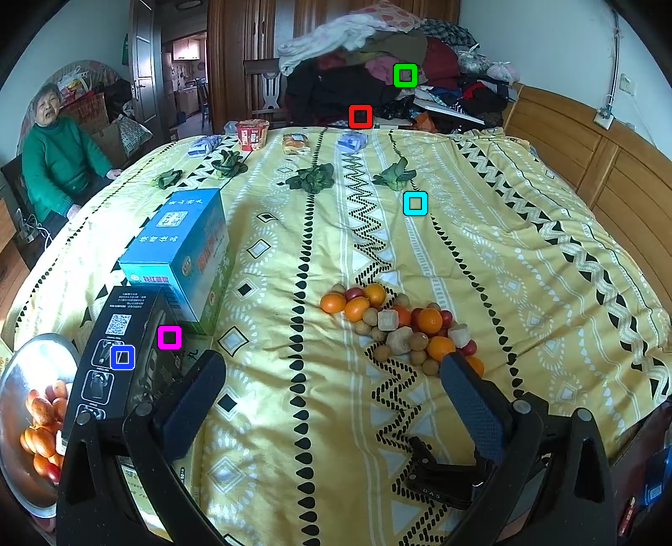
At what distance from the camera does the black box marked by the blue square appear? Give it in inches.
6.4 inches.
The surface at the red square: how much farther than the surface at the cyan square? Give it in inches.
24.7 inches.
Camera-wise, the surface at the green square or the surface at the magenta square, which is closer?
The surface at the magenta square.
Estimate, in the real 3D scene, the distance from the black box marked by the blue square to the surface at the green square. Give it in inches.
62.4 inches.
